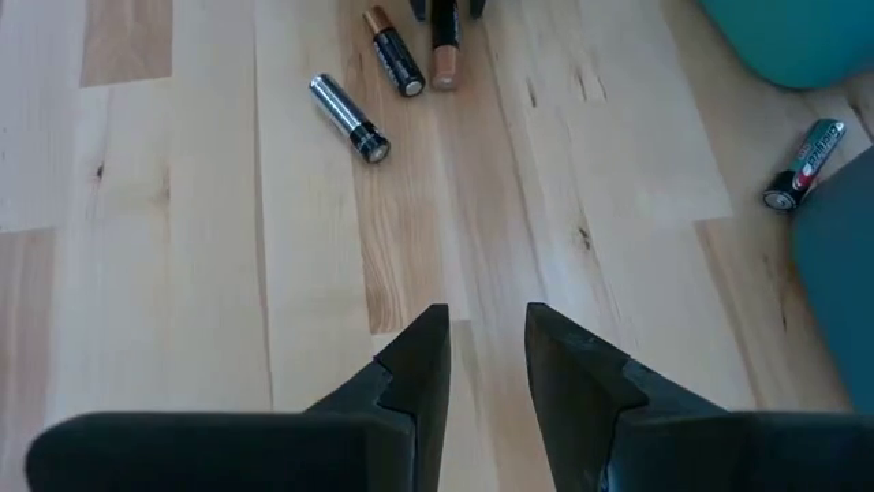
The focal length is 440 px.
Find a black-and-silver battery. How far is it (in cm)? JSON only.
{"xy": [372, 144], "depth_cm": 20.2}
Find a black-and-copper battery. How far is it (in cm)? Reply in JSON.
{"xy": [787, 190], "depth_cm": 19.7}
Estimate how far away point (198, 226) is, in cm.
20.3
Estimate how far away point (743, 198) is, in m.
0.21
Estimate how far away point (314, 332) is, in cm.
19.0
